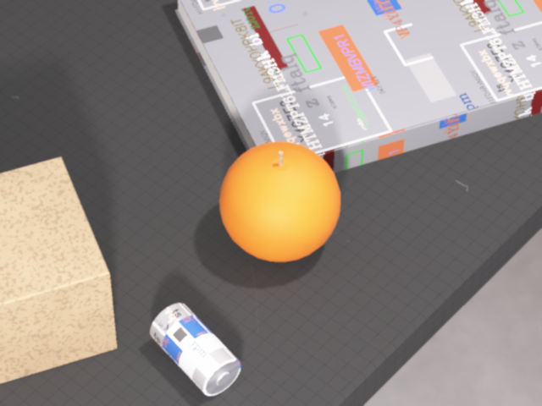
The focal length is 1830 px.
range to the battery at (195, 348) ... 100.1cm
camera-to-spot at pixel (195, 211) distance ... 109.7cm
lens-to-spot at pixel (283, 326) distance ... 104.2cm
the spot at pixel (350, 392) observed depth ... 101.5cm
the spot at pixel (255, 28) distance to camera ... 116.9cm
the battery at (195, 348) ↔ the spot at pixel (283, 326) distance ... 6.4cm
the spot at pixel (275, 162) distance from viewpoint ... 103.6cm
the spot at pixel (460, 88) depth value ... 113.6cm
